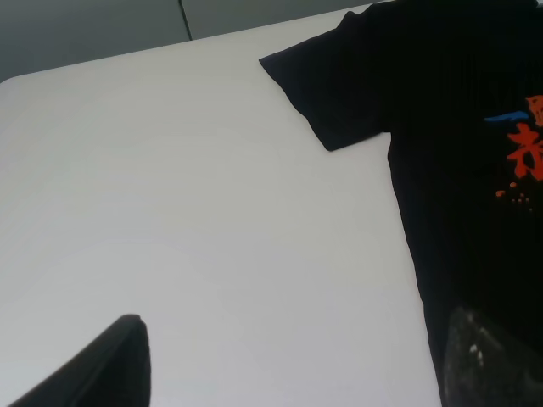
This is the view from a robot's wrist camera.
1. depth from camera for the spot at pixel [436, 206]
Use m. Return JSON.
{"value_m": 0.461}
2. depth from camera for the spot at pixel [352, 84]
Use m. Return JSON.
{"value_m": 0.584}
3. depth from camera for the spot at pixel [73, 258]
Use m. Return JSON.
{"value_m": 0.473}
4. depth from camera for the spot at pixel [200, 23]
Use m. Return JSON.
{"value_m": 0.763}
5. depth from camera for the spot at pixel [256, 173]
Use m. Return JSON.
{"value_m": 0.518}
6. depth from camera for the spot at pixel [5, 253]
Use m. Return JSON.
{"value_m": 0.484}
